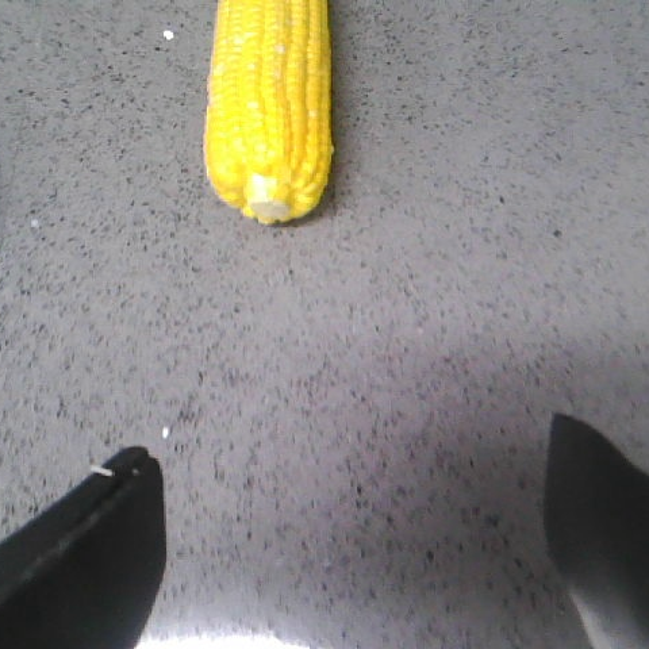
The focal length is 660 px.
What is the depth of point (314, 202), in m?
0.27
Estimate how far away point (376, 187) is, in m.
0.29
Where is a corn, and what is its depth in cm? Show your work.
Position in the image: (267, 148)
Edges: (207, 111), (329, 111)
Apparent size = 329 - 207 = 122 px
Actual size ≈ 4.8 cm
Distance = focal length * actual size / apparent size = 660 * 4.8 / 122 = 26.0 cm
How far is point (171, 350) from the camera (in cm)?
27.1
